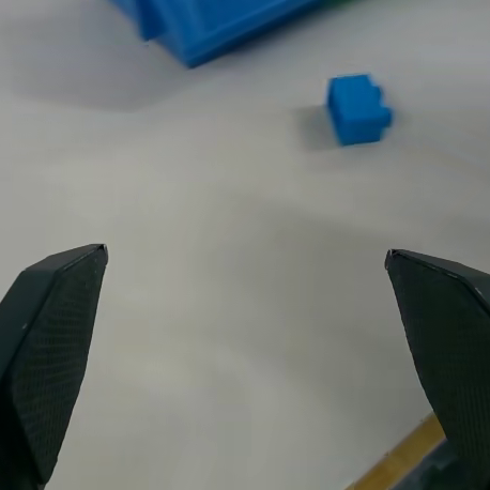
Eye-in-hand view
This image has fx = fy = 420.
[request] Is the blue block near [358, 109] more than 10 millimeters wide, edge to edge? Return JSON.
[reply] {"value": true}
